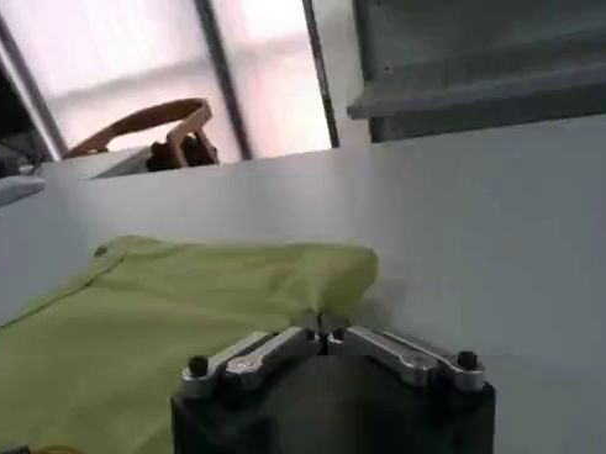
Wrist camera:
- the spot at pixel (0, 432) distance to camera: 225 millimetres.
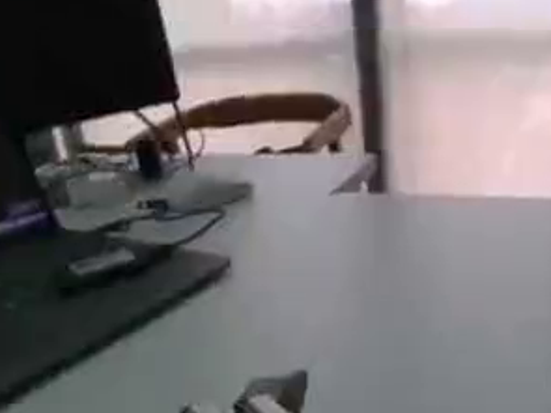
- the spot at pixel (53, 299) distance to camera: 545 millimetres.
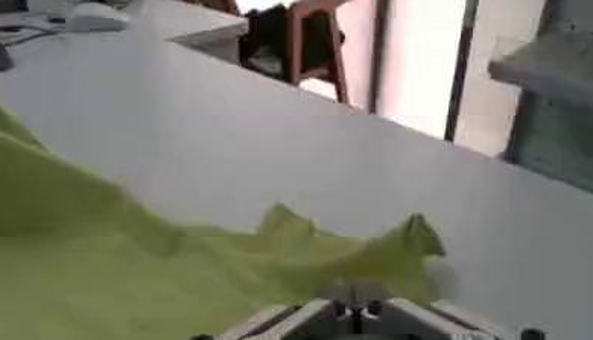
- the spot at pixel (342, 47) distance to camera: 2057 millimetres.
